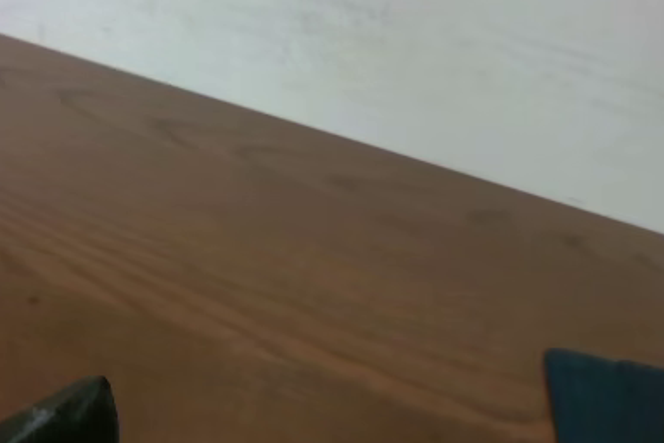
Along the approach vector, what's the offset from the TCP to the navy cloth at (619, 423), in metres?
around 0.192 m

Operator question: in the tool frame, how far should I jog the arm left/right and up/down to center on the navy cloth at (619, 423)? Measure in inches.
right by 5.7 in, down by 7.6 in

